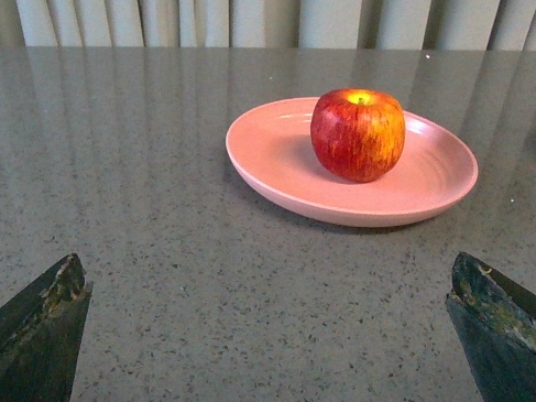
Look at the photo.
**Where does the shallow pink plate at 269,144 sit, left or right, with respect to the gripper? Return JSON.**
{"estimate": "right"}

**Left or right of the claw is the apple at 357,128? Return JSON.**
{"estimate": "right"}

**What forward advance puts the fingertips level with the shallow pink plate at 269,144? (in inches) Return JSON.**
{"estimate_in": 11}

